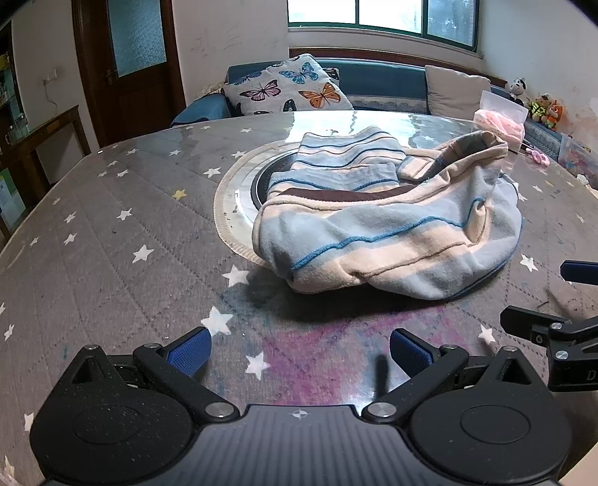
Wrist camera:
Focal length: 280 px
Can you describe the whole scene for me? A black gripper with blue pads faces a table covered in a grey, star-patterned cloth, where a striped garment in blue and cream lies in a heap. Behind the table is a blue sofa with a butterfly-print cushion, a plain pale cushion and a few stuffed toys. A window lets in daylight above the sofa, and a dark wooden door stands to the left.
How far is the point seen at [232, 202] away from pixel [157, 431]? 26.9 centimetres
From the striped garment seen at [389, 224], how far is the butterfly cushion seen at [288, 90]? 147.1 centimetres
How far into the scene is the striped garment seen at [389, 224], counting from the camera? 18.7 centimetres
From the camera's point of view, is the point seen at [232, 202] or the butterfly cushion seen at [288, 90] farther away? The butterfly cushion
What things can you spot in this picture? There is a crumpled striped garment on a star-patterned table, a black gripper with blue pads, a blue sofa with cushions, some stuffed toys, a tissue pack, a wooden door and a window.
